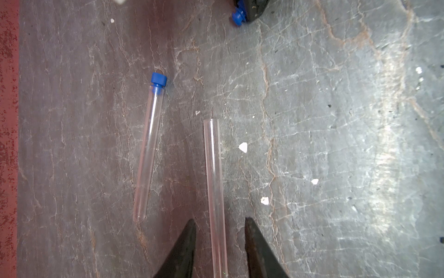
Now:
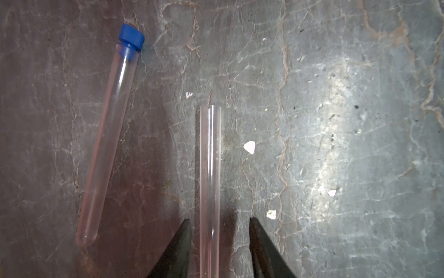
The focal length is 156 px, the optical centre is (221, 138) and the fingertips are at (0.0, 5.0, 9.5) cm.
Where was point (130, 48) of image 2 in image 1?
[158, 87]
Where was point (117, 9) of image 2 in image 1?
[150, 61]
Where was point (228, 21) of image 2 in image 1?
[220, 55]
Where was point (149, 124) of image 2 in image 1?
[173, 136]
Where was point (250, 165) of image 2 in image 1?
[244, 162]
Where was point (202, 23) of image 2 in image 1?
[203, 60]
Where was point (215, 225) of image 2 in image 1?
[220, 213]
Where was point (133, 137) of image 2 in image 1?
[164, 146]
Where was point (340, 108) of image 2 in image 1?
[314, 108]
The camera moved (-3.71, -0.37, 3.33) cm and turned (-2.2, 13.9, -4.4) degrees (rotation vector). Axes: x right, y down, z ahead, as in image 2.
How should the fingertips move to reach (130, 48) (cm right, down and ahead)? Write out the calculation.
Same point in image 1: (158, 87)
Lens distortion: small
With the camera's turn undone = (158, 87) rotated by (2.2, -13.9, 4.4) degrees = (112, 65)
Disparity in x = 112 - 130 = -18 px
Pixels from centre = 112 - 221 = -109 px
Depth = (focal length * move right - pixels from centre * move ahead) / disparity = (156 * (-3.71) - (-109) * 3.33) / (-18) = (-578.76 - (-362.97)) / (-18) = -215.79 / (-18) = 12.0 cm
Right of the camera: about -7.0 cm
Down from the camera: about -6.5 cm
From the fingertips = (right, down, depth) - fingertips = (-7.0, -6.5, 12.0) - (0.0, 5.0, 9.5) = (-7.0, -11.5, 2.5) cm
If I closed now, would that point be between the fingertips? no
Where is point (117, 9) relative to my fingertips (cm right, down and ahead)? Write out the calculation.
Same point in image 1: (150, 61)
Lens distortion: small
With the camera's turn undone = (150, 61) rotated by (2.2, -13.9, 4.4) degrees = (103, 33)
Disparity in y = 33 - 9 = 24 px
Pixels from centre = 33 - 138 = -105 px
Depth = (focal length * move down - pixels from centre * move ahead) / disparity = (156 * (-0.37) - (-105) * 3.33) / 24 = (-57.72 - (-349.65)) / 24 = 291.93 / 24 = 12.2 cm
Right of the camera: about -8.1 cm
Down from the camera: about -9.5 cm
From the fingertips = (right, down, depth) - fingertips = (-8.1, -9.5, 12.2) - (0.0, 5.0, 9.5) = (-8.1, -14.5, 2.7) cm
If I closed now, would that point be between the fingertips? no
